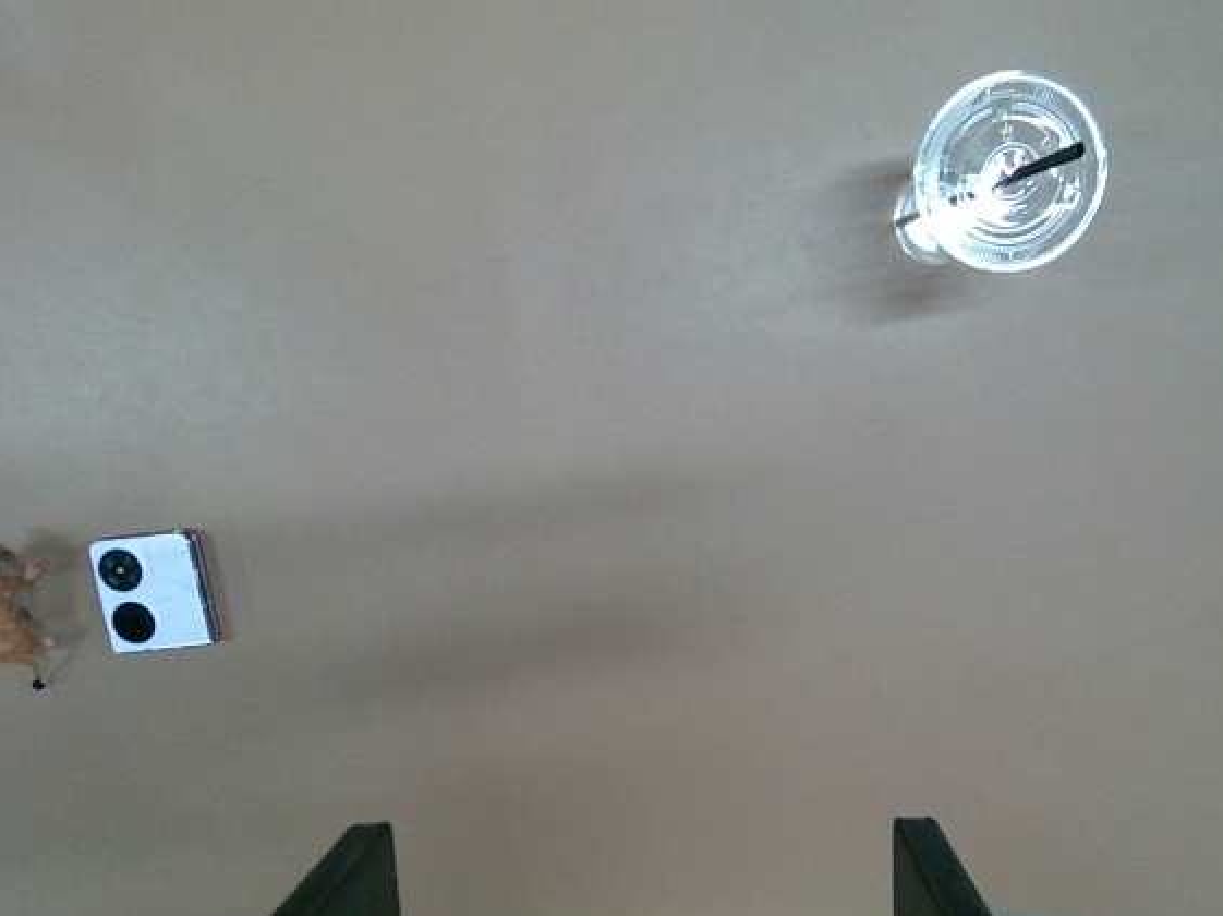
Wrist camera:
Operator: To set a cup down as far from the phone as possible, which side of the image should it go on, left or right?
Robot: right
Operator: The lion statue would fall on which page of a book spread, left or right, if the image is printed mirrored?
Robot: right
